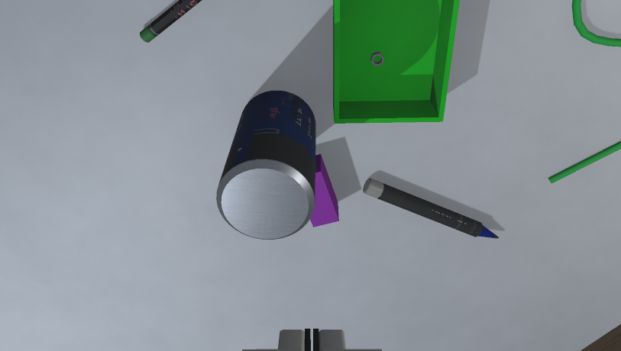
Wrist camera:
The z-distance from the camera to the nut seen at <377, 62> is 37.6 cm.
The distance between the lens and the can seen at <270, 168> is 29.5 cm.
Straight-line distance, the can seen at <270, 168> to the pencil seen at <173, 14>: 15.4 cm.
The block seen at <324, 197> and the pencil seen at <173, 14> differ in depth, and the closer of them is the pencil.
